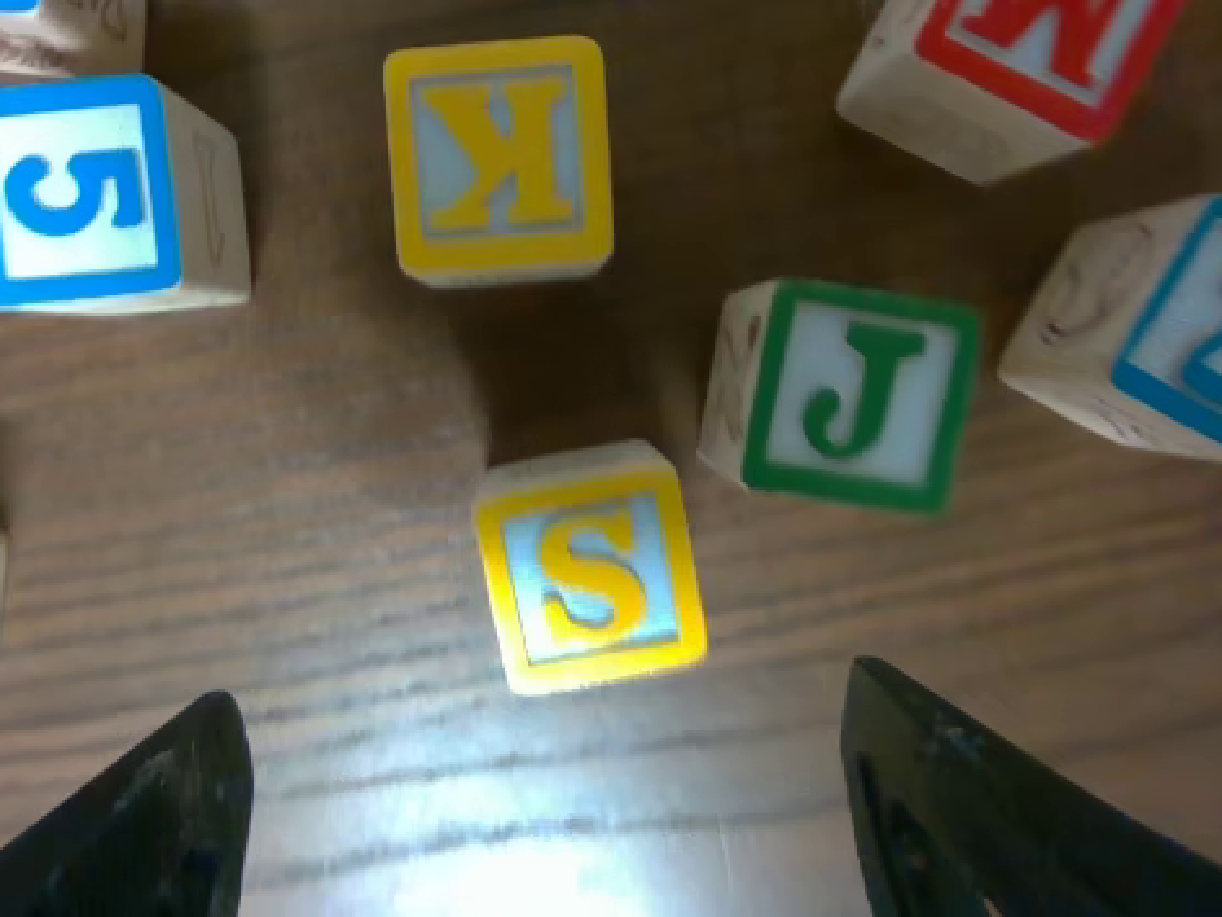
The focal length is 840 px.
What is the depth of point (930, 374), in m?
0.116
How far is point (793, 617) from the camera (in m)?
0.151
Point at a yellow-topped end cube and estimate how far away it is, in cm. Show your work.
Position in the image: (498, 138)
Opposite edges: (491, 42), (510, 279)
Size in pixels = √((510 − 491)² + (279 − 42)²) = 238 px
Real size ≈ 3.2 cm
Distance = focal length × real size ÷ size in pixels = 840 × 3.2 ÷ 238 = 11.3 cm
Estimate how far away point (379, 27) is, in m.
0.142
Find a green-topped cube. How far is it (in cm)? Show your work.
Position in the image: (845, 374)
Opposite edges: (823, 494), (857, 287)
Size in pixels = √((857 − 823)² + (494 − 287)²) = 210 px
Real size ≈ 2.9 cm
Distance = focal length × real size ÷ size in pixels = 840 × 2.9 ÷ 210 = 11.6 cm
